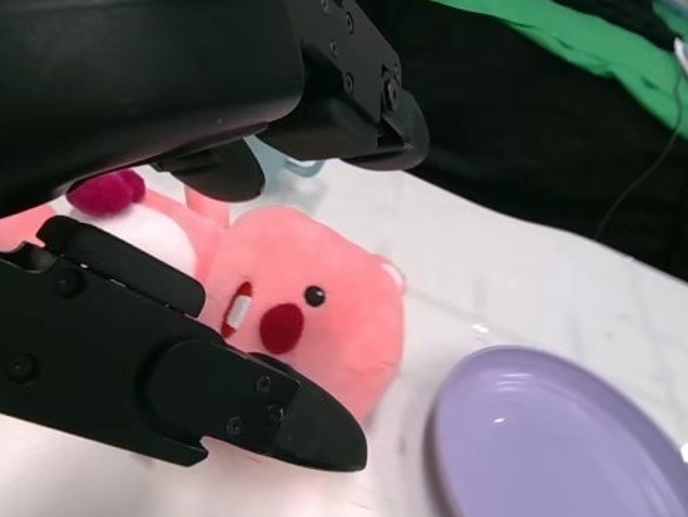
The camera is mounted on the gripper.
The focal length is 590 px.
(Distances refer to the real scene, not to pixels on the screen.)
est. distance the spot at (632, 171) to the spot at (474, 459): 25.6 inches.
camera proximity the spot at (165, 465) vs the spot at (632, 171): The spot at (165, 465).
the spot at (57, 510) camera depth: 9.9 inches.
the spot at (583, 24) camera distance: 35.6 inches.
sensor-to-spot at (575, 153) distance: 33.7 inches.
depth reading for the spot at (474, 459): 14.4 inches.
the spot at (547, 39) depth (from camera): 31.1 inches.
